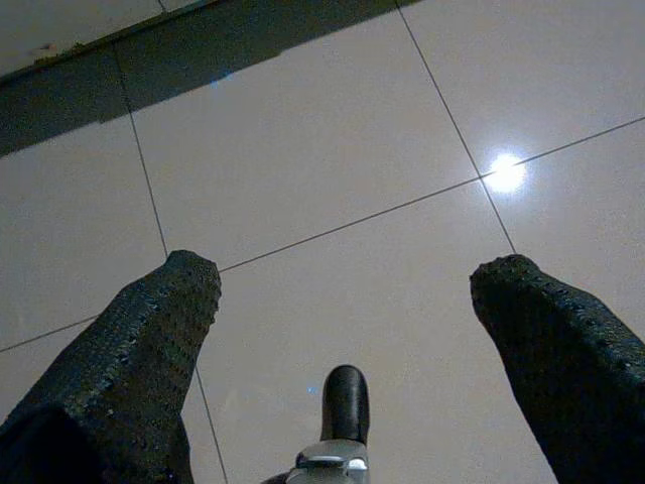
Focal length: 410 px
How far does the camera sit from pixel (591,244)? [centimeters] 67.7 cm
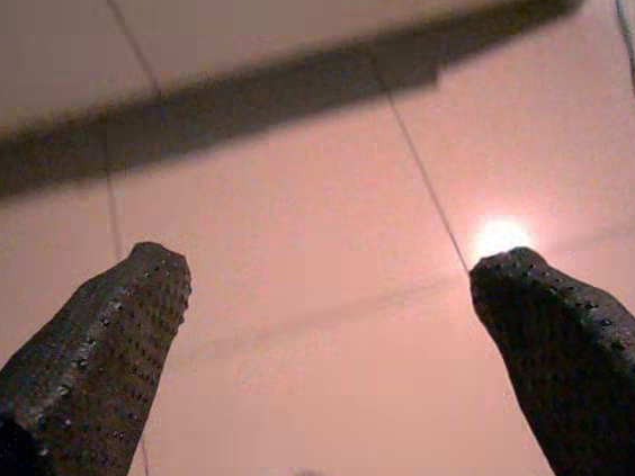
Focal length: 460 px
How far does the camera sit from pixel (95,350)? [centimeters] 6.4 cm
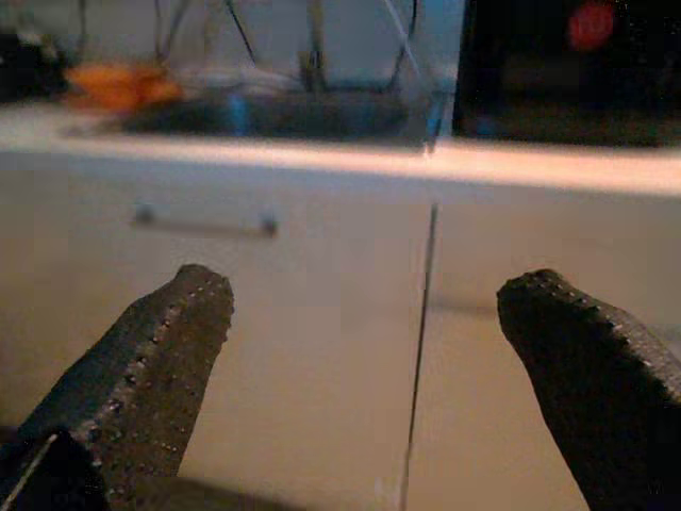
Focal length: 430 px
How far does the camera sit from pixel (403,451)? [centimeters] 68.5 cm
